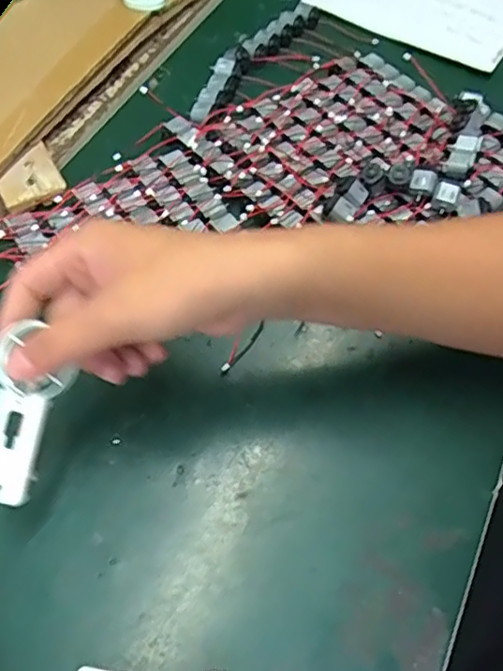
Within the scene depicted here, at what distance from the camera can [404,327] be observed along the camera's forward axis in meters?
0.35

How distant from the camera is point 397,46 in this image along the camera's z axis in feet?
1.84

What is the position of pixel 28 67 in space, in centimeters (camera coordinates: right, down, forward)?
(-19.3, -23.2, 51.3)

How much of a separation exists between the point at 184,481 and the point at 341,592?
4.44 inches

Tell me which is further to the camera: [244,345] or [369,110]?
[369,110]

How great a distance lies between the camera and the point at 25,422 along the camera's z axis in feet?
1.02

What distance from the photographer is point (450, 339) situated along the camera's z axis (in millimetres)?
364

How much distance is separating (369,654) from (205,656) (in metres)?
0.09

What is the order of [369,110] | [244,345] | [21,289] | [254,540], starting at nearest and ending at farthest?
[21,289] < [254,540] < [244,345] < [369,110]

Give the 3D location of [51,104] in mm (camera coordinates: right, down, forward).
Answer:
(-163, -188, 484)

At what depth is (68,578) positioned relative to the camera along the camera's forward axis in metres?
0.34

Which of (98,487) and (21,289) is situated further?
(98,487)

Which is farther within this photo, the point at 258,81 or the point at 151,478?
the point at 258,81

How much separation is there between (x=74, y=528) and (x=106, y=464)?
0.04m

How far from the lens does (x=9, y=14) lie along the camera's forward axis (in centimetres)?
53.9

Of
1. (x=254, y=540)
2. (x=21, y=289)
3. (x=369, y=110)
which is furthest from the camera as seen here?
(x=369, y=110)

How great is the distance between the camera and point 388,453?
39.3 cm

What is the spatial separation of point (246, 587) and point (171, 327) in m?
0.16

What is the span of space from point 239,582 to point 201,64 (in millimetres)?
458

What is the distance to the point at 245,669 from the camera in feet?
1.08

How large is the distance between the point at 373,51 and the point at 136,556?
483mm

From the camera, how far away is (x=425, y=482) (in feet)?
1.25

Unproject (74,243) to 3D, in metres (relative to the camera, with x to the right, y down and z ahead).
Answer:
(-0.090, -0.047, 0.303)
